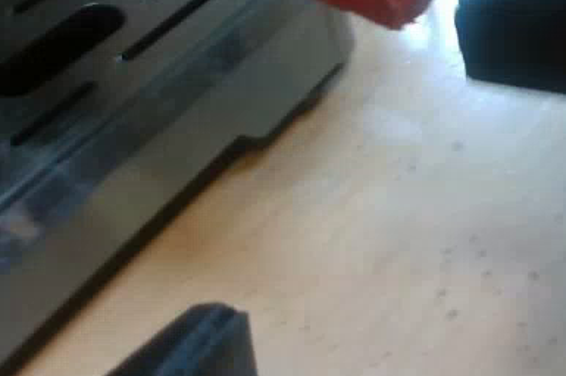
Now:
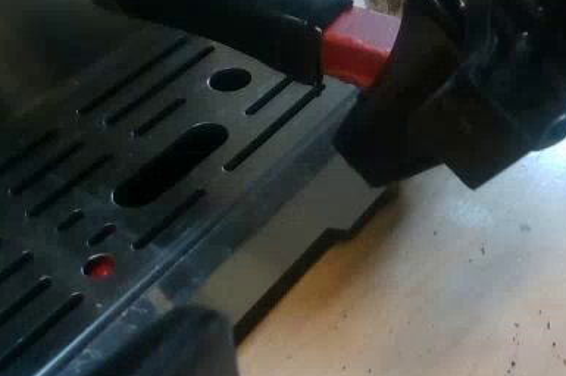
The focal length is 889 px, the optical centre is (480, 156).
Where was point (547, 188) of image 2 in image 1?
[483, 104]
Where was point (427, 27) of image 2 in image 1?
moved
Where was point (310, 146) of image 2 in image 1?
[223, 39]
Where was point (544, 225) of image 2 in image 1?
[479, 144]
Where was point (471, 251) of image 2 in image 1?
[399, 169]
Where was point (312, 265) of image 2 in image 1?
[220, 174]
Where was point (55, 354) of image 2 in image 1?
out of view
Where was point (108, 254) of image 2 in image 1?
out of view
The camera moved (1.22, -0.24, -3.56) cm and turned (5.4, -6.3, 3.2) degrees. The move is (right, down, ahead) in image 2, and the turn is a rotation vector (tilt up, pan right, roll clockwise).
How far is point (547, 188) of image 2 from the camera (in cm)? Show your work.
Same point in image 1: (483, 104)
Lens distortion: small
Corrected for the turn = (483, 104) rotated by (-5.4, 6.3, -3.2) degrees = (581, 185)
Parallax in x = 581 − 547 = 34 px
Pixels from centre = 581 − 480 = 101 px
Depth = (focal length × move right − pixels from centre × move ahead) / parallax = (889 × 1.22 − 101 × (-3.56)) / 34 = (1084.58 − (-359.56)) / 34 = 1444.14 / 34 = 42.5 cm
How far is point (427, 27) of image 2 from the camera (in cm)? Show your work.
Same point in image 1: it moved, so can't triangulate
Depth by eye ≈ 24.6 cm
